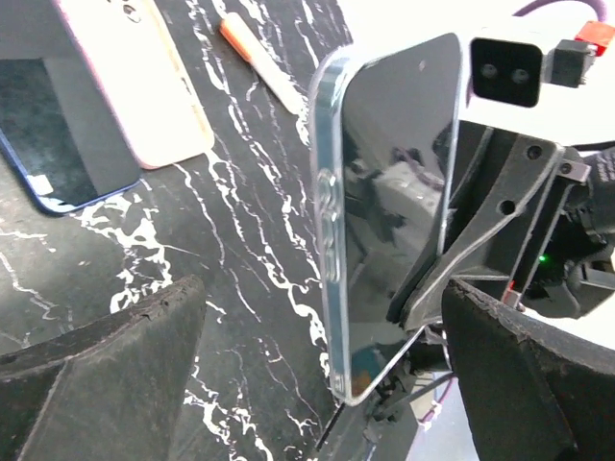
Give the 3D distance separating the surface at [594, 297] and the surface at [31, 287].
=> 39.3 centimeters
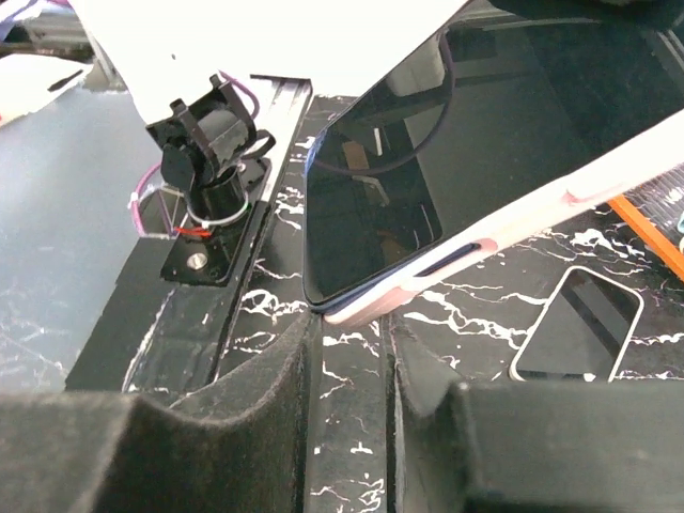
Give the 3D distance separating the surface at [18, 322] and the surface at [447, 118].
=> 48.4 centimeters
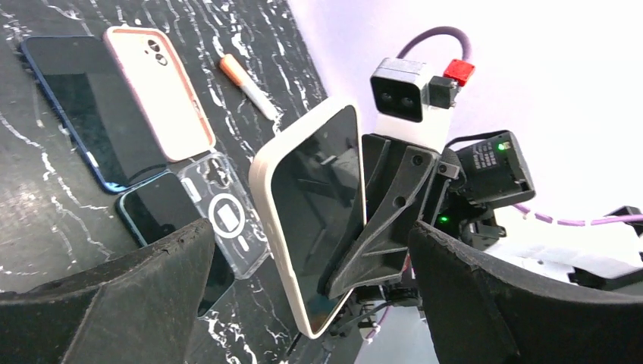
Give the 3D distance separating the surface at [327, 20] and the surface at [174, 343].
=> 74.7 centimeters
